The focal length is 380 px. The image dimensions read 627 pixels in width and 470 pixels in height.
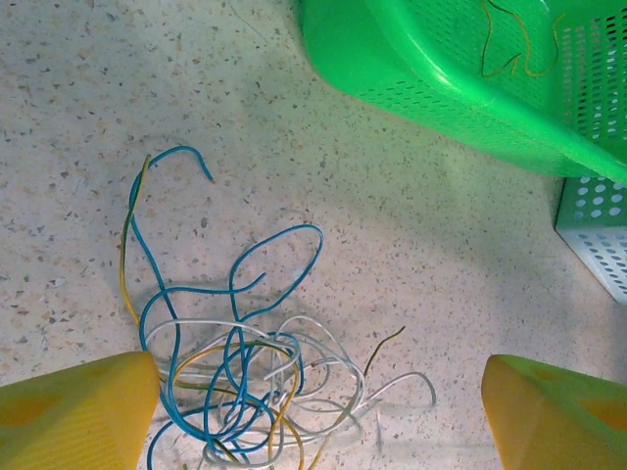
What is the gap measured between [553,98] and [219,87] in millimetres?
366

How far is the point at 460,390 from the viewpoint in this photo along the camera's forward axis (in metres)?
0.303

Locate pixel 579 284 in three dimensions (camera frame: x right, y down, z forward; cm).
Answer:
(30.4, 5.7, 43.1)

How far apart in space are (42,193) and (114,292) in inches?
2.02

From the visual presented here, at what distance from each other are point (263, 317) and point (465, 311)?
7.25 inches

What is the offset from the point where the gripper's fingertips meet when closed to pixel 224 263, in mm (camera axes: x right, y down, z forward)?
(-48, -19, 109)

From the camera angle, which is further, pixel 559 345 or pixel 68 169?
pixel 559 345

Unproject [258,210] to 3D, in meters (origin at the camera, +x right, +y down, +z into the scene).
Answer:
(-0.031, -0.014, 0.214)

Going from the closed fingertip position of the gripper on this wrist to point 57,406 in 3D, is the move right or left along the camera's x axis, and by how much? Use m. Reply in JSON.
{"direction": "left", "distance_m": 0.046}

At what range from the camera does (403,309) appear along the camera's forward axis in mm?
273

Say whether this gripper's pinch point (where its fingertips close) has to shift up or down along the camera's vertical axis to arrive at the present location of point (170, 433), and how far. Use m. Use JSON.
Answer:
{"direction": "down", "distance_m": 0.061}

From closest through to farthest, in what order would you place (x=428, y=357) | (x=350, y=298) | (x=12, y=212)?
(x=12, y=212)
(x=350, y=298)
(x=428, y=357)

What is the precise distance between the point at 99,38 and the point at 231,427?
19.6 centimetres

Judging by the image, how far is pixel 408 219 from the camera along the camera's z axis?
0.281m

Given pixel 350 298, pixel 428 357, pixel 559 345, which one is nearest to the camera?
pixel 350 298

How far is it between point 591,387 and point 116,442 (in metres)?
0.095

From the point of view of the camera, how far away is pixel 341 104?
0.252m

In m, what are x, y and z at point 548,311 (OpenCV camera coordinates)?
(0.241, 0.079, 0.388)

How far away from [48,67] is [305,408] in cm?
21.5

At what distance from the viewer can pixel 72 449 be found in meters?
0.064

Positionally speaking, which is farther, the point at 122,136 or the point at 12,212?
the point at 122,136

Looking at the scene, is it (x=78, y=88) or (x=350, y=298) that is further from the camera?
(x=350, y=298)

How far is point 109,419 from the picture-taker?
7.5 centimetres

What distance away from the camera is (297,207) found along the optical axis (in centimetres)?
22.8

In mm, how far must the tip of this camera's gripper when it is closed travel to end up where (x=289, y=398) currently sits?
129

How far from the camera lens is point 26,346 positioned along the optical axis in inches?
6.03

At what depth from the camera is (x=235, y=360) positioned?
0.201 metres
